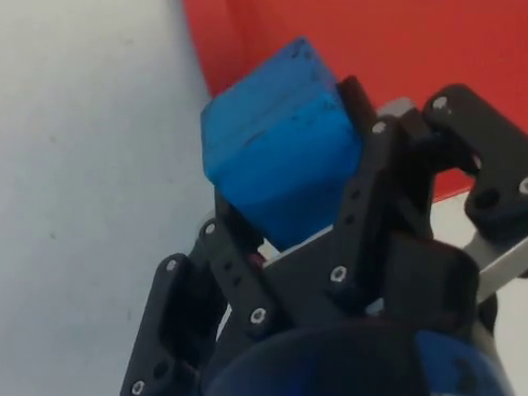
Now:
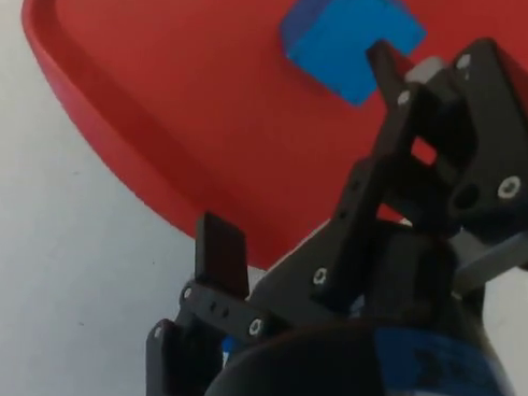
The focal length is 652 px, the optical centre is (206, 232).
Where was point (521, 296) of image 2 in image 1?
[511, 304]
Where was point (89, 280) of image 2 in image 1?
[86, 183]
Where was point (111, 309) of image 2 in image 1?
[97, 225]
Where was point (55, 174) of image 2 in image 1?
[101, 37]
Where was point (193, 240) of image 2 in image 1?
hidden
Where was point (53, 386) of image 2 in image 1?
out of view
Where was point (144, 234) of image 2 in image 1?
[175, 142]
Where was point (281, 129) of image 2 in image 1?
[379, 60]
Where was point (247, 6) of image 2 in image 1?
out of view
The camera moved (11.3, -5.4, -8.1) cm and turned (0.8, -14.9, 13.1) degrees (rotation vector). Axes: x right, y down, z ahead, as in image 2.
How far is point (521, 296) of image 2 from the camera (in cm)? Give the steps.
Same point in image 1: (511, 304)
Lens distortion: small
With the camera's turn undone = (511, 304) rotated by (-0.8, 14.9, -13.1) degrees = (764, 221)
Parallax in x = 764 - 521 = 243 px
Pixels from centre = 764 - 206 = 558 px
Depth = (focal length × move right - pixels from centre × move ahead) / parallax = (652 × 11.3 - 558 × (-8.1)) / 243 = (7367.6 - (-4519.8)) / 243 = 11887.4 / 243 = 48.9 cm
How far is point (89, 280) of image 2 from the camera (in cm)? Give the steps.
Same point in image 1: (86, 183)
Lens distortion: small
With the camera's turn undone = (86, 183) rotated by (-0.8, 14.9, -13.1) degrees = (249, 202)
Parallax in x = 249 - 89 = 160 px
Pixels from centre = 249 - 206 = 43 px
Depth = (focal length × move right - pixels from centre × move ahead) / parallax = (652 × 11.3 - 43 × (-8.1)) / 160 = (7367.6 - (-348.3)) / 160 = 7715.9 / 160 = 48.2 cm
